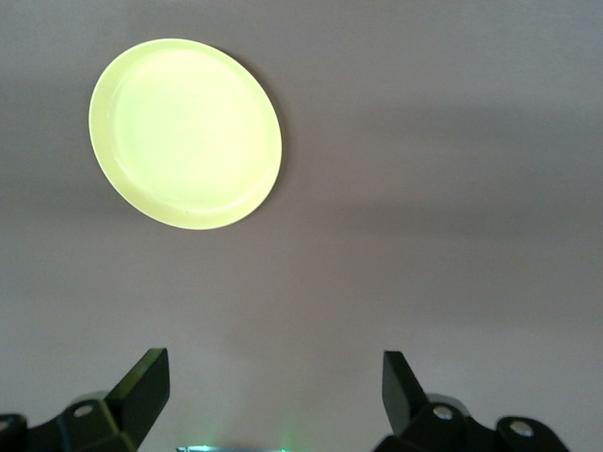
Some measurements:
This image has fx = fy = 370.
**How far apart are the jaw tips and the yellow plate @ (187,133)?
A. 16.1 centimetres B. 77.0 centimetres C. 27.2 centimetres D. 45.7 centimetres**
C

